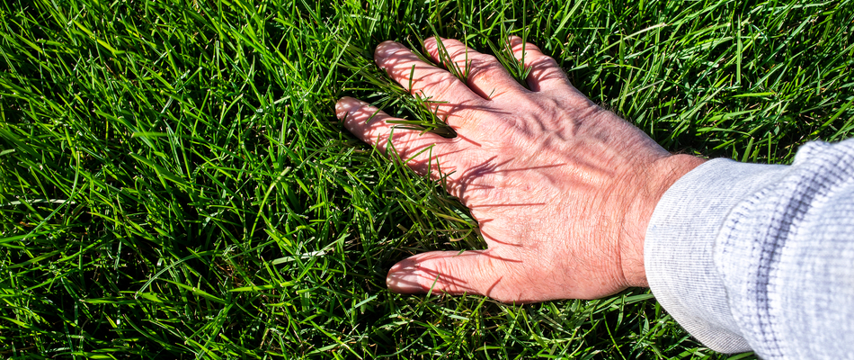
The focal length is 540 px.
nearest to cam (the surface at [342, 185]|the sweater cuff at [696, 245]):
the sweater cuff at [696, 245]
the surface at [572, 271] z-depth:
34.7cm
the surface at [423, 148] z-depth:
38.4cm
depth to the surface at [562, 153]:
38.0cm
